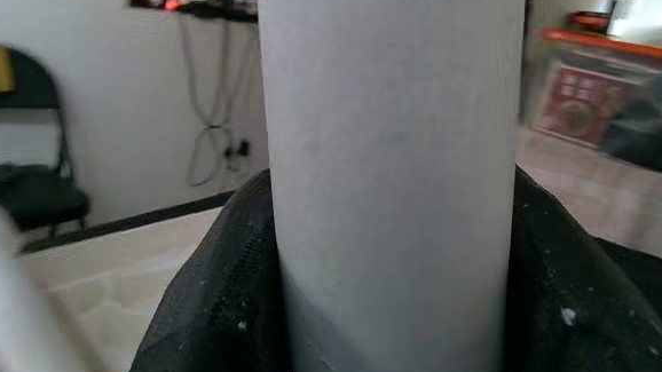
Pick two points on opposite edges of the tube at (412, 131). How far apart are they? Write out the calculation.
True size: about 3.4 cm
Edges: (268, 131), (514, 131)
Size in pixels = 514 - 268 = 246 px
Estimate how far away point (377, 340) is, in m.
0.061
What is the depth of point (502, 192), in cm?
6.2
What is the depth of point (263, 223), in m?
0.070
